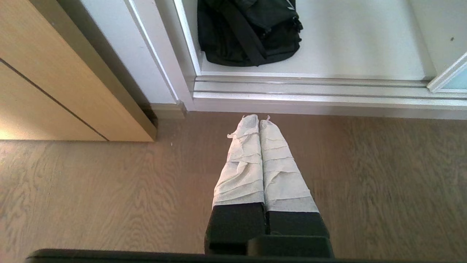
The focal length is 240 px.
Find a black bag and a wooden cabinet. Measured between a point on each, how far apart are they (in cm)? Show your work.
Black bag: at (247, 29), depth ~ 70.7 cm
Wooden cabinet: at (54, 80), depth ~ 48.1 cm
Gap in the image plane ~ 45.9 cm
Depth gap = 70.7 - 48.1 = 22.6 cm
Straight-line distance = sqrt(gap in the image plane**2 + depth gap**2) = sqrt(45.9**2 + 22.6**2) = 51.2 cm
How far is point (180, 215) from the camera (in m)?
0.689
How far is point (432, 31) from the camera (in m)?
0.770
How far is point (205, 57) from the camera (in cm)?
82.3
